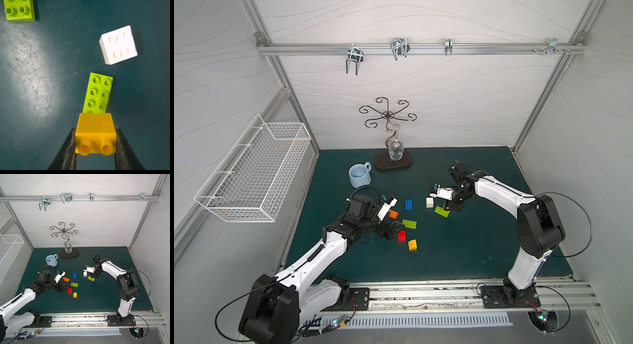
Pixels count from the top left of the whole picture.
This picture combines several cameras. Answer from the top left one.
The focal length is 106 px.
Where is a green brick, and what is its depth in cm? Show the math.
Location: (98, 92)
Endpoints: (86, 92), (108, 96)
Size in pixels = sqrt((108 - 86)^2 + (96 - 92)^2) = 22 px
Actual size: about 3.1 cm
Distance = focal length * actual size / size in pixels = 106 * 3.1 / 22 = 14.9 cm
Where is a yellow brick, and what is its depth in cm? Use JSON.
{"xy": [95, 123], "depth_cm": 9.2}
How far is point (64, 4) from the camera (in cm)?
14.9
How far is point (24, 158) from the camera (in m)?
0.163
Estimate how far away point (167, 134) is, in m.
0.172
